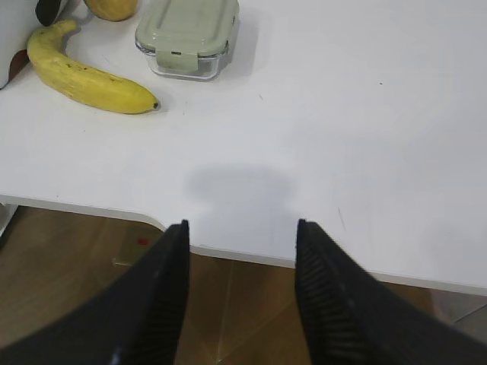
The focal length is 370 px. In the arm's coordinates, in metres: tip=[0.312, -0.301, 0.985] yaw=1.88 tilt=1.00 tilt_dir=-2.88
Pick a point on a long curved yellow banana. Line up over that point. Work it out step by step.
Long curved yellow banana: pixel (95, 87)
Where the gripper would land: (219, 341)
Error right in the image ≈ -0.136 m
Error up in the image ≈ 0.245 m
Image right, in the arm's axes = (cos(yaw), sin(yaw)) = (cos(1.88), sin(1.88)) = (-0.304, 0.953)
Image up, in the arm's axes = (-sin(yaw), cos(yaw)) = (-0.953, -0.304)
Move = error right * image right + error up * image up = -0.136 * (-0.304, 0.953) + 0.245 * (-0.953, -0.304) = (-0.192, -0.204) m
New position = tip + move = (0.312, -0.301) + (-0.192, -0.204) = (0.120, -0.505) m
Distance to move = sqrt((-0.192)^2 + (-0.204)^2) = 0.280 m
Already lined up (within 0.02 m)? 0.280 >= 0.02, so no
